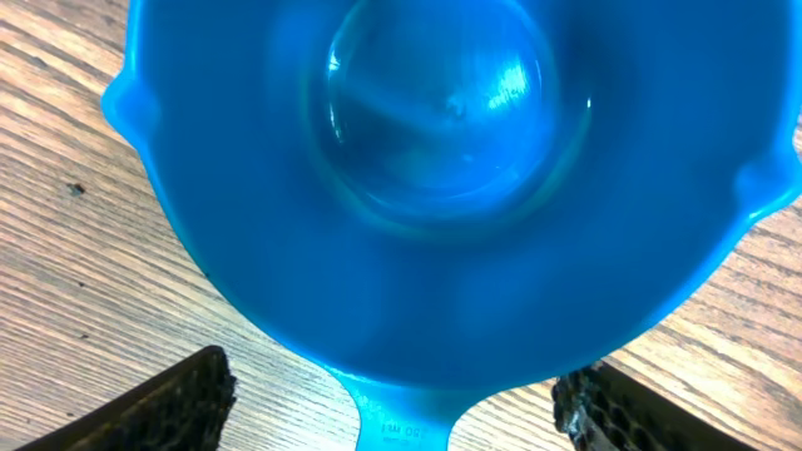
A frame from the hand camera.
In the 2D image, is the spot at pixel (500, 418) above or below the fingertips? below
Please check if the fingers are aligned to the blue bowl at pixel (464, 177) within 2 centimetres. no
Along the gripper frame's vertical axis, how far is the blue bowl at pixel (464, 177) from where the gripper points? 3.8 centimetres up
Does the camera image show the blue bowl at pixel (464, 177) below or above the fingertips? above
